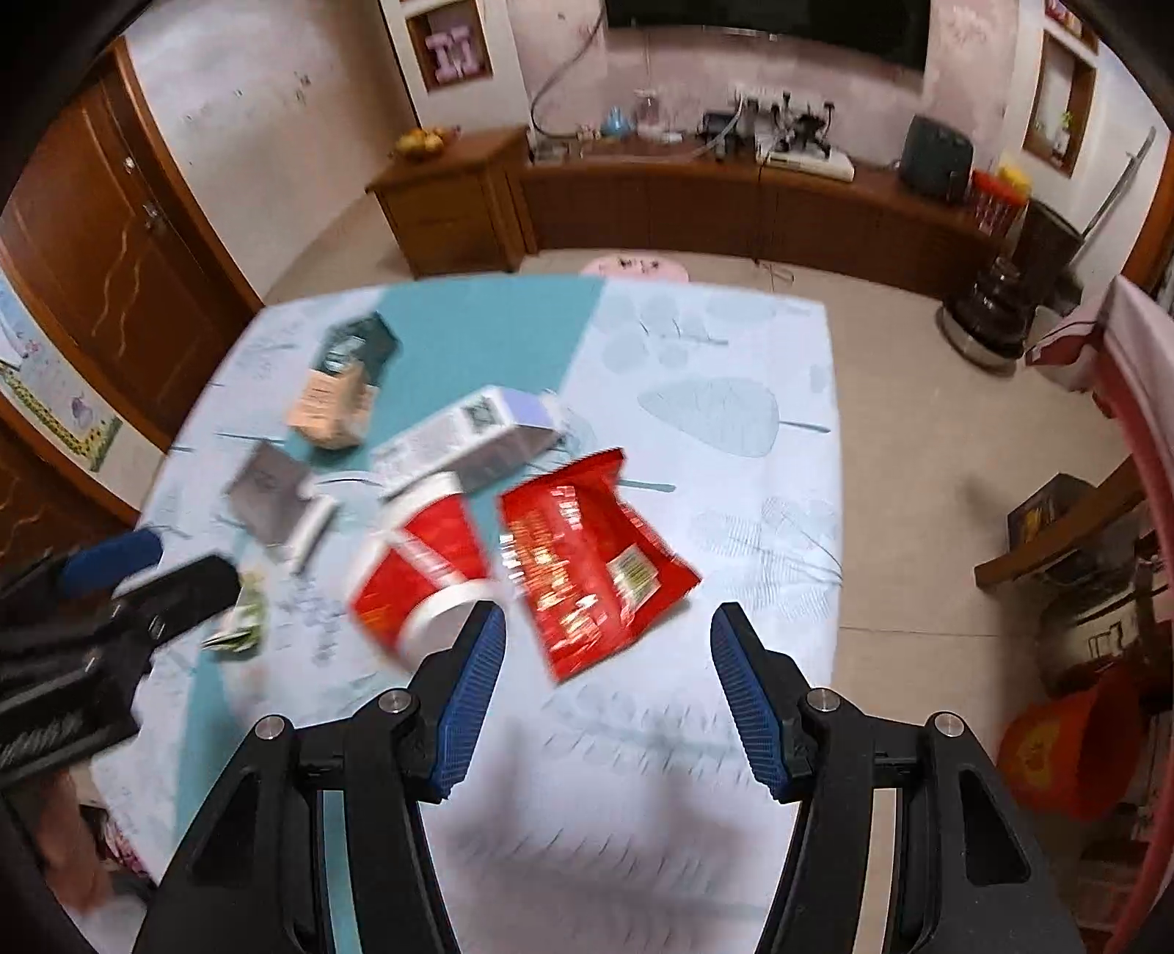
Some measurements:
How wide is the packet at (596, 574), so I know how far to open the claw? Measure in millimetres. 71 millimetres.
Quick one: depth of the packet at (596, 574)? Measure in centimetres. 22 centimetres.
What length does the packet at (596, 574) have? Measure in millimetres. 99 millimetres.
